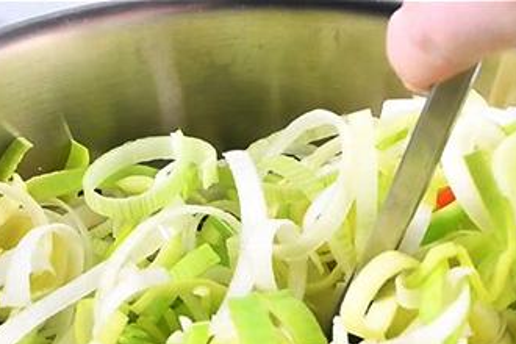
Work out how far the metal tongs seen at (415,169) is from the camera's viewpoint. Measure in centimeters. Write numbers in words.
=> Forty-eight centimetres.
Find the distance between the spot at (193,86) and the camera. Measure in centimeters. Write numbers in words.
=> Fifty-five centimetres.
How much distance separates the camera from the spot at (22,105) (centimeters)? Write numbers in words.
=> Fifty-four centimetres.
From the camera, how far is the spot at (304,71) (centimeters)? Write numbers in words.
=> Fifty-five centimetres.
Checking: how far is the metal tongs seen at (415,169) from the spot at (304,71) (centimeters)? Write numbers in words.
=> Nine centimetres.
Work out how far the spot at (368,244) is from the camera's viewpoint. Measure in centimeters. Write numbers in words.
=> Fifty centimetres.
